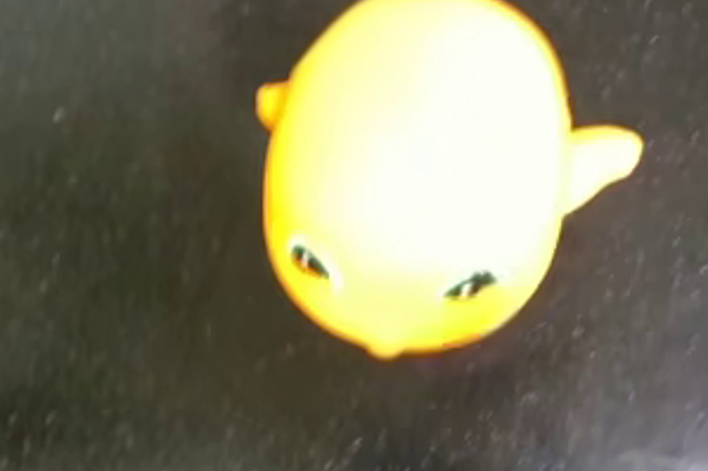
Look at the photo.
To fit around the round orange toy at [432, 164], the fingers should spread 6.6 centimeters.
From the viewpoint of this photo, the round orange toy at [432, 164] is 12.8 centimeters away.
